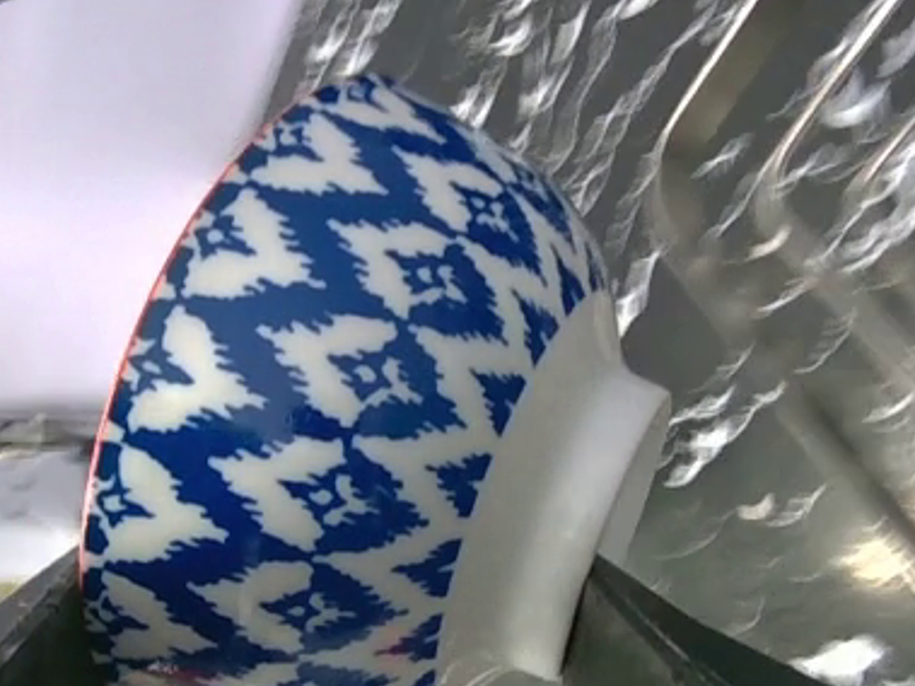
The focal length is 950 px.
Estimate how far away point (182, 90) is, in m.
0.691
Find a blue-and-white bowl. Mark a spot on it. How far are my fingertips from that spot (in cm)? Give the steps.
Where the fingertips would meet: at (338, 566), depth ≈ 14.9 cm
Blue-and-white bowl: at (380, 433), depth ≈ 11.2 cm
Ahead = object depth - fingertip depth = 11.2 - 14.9 = -3.7 cm
Right of the fingertips ≈ 0.5 cm
Down from the fingertips ≈ -2.0 cm
Straight-line distance = √(ahead² + right² + down²) = √((-3.7)² + 0.5² + (-2.0)²) = 4.2 cm
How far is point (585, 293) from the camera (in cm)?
13.5
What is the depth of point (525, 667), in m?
0.139
